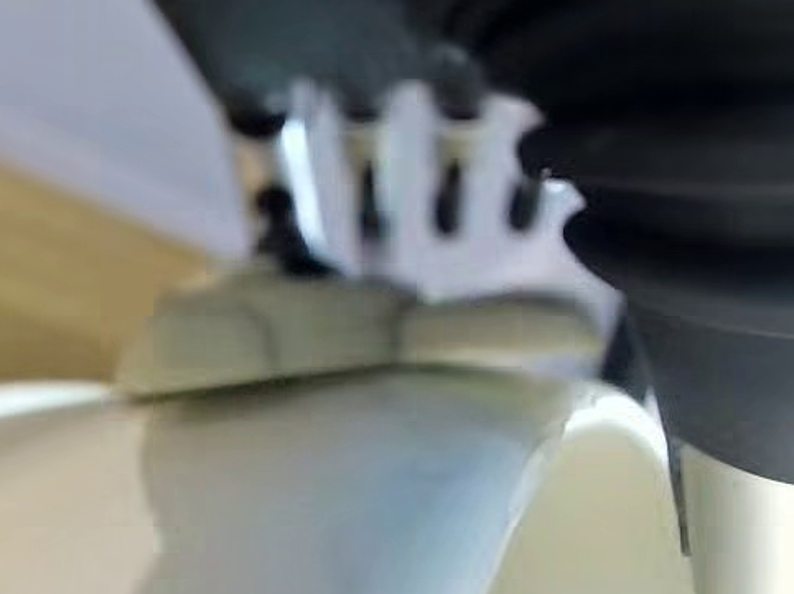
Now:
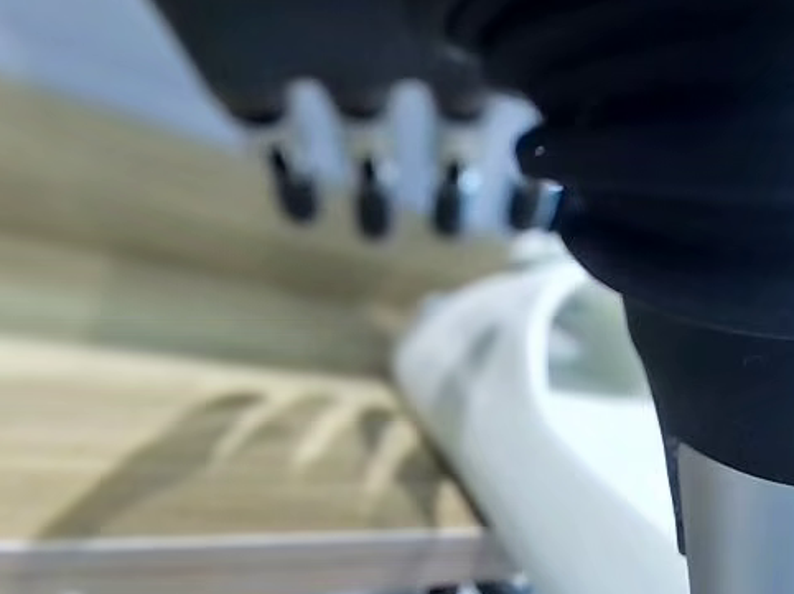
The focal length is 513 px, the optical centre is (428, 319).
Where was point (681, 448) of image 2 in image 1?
on the gripper
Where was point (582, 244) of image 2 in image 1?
on the gripper
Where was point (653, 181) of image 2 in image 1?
on the gripper
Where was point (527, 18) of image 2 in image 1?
on the gripper
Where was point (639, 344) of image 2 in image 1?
on the gripper
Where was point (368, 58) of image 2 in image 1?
on the gripper
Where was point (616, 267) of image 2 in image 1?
on the gripper
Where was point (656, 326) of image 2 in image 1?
on the gripper
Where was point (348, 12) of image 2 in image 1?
on the gripper
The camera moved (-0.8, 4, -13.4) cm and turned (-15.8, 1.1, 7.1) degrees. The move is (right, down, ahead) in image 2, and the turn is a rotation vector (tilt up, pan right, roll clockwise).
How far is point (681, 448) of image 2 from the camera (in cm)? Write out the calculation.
Same point in image 1: it moves with the camera, so can't triangulate
Estimated depth: about 9.5 cm
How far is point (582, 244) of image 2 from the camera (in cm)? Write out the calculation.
Same point in image 1: it moves with the camera, so can't triangulate
Estimated depth: about 7.8 cm
